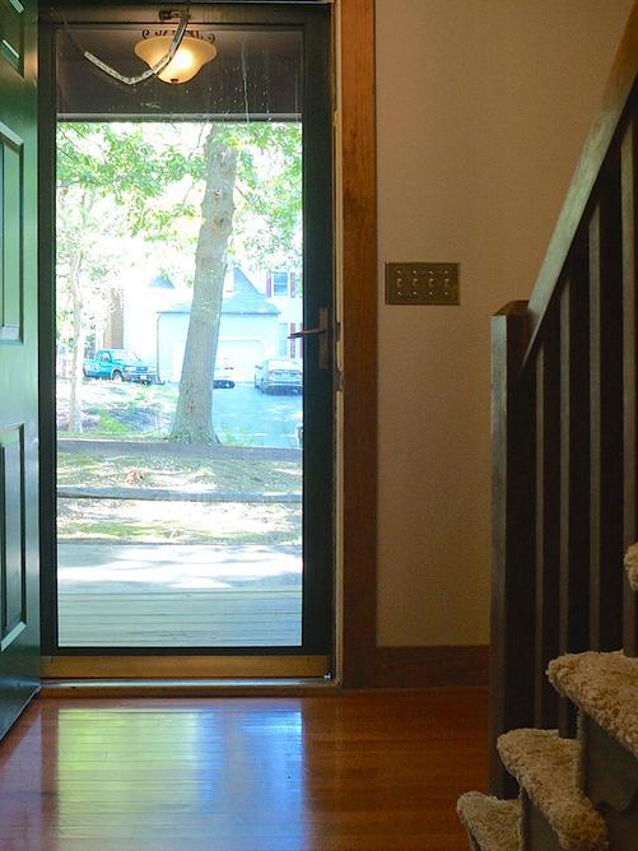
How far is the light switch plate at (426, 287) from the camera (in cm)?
372.6
